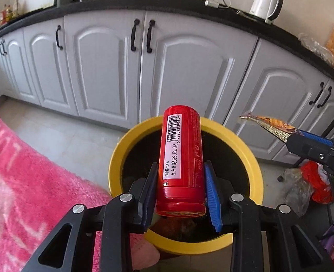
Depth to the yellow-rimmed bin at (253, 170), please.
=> 10.7 in
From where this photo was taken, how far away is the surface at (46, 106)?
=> 35.1 in
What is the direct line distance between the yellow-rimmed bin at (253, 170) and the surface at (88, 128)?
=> 37.8 in
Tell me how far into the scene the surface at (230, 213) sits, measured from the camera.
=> 2.7 in
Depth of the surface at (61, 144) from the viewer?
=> 33.3 in
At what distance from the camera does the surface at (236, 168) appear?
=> 12.4 in
